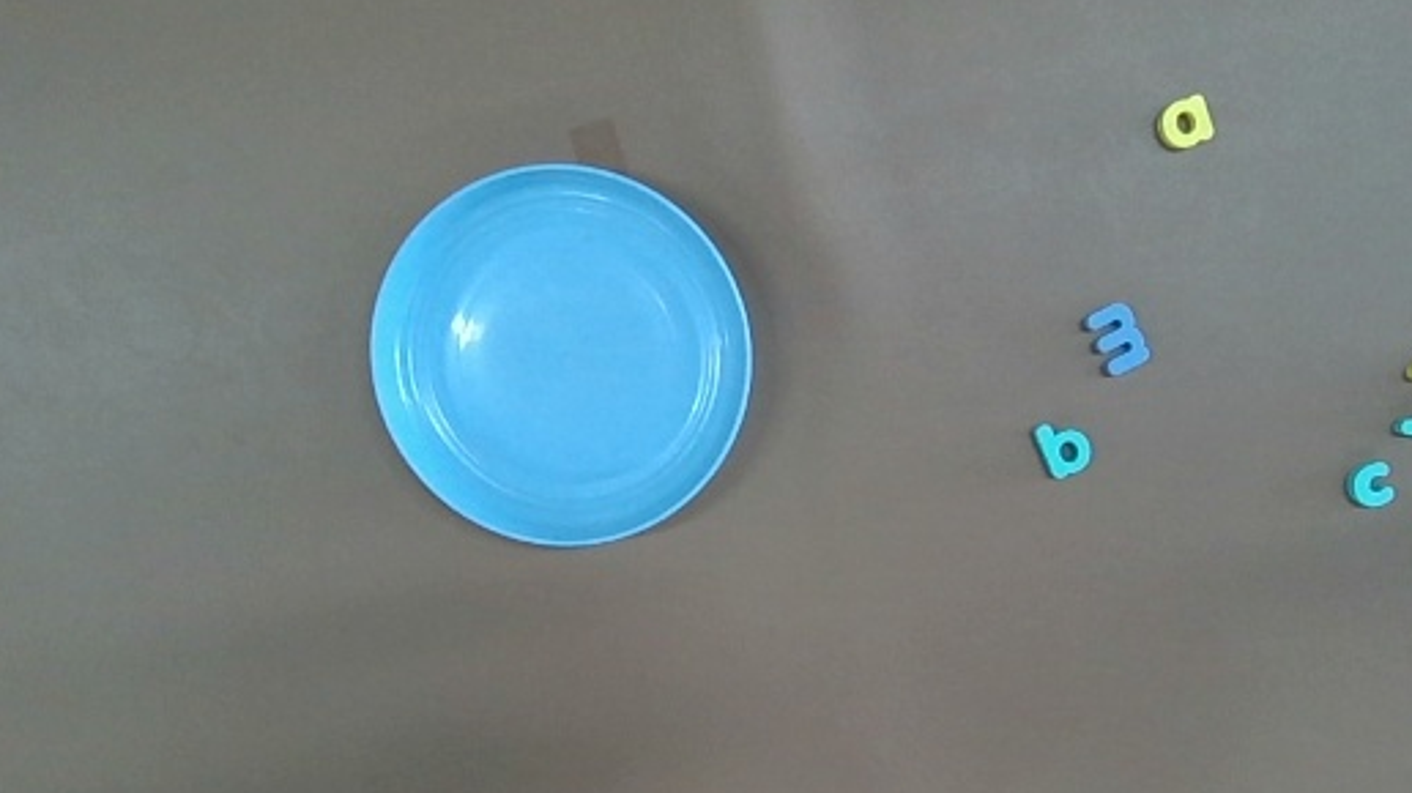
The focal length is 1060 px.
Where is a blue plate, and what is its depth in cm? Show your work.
Pixel: (559, 348)
Edges: (476, 185), (646, 525)
Apparent size = √((646 - 476)² + (525 - 185)²) = 380 px
Physical size ≈ 19.6 cm
Distance from the camera = focal length × physical size / apparent size = 1060 × 19.6 / 380 = 54.7 cm
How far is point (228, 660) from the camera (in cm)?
59.7
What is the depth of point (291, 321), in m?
0.568
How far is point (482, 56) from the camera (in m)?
0.549
